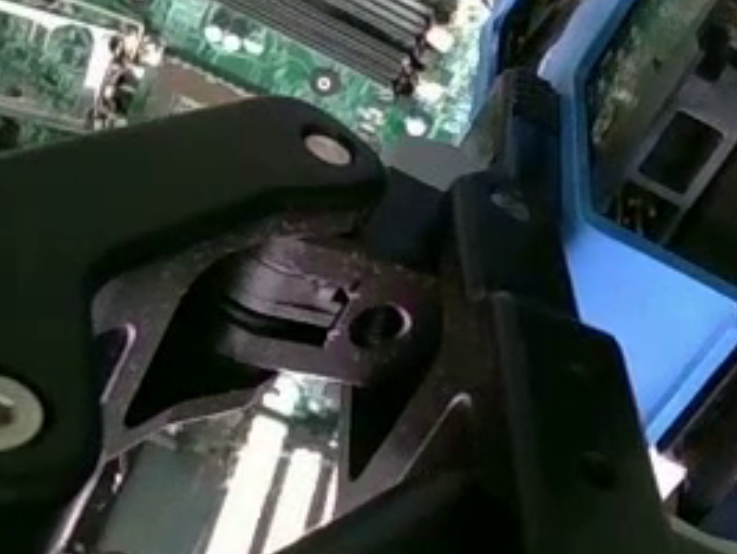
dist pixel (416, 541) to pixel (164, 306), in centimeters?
About 3.2 cm
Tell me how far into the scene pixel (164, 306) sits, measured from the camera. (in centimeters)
About 9.8 cm
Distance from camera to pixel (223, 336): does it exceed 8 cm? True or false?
True
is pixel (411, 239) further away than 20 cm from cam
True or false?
False
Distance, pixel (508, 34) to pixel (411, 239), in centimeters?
About 11.5 cm
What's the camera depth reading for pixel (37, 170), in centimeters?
About 9.2 cm
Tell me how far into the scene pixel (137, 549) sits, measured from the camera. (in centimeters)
About 42.8 cm
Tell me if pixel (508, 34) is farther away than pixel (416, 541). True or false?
True
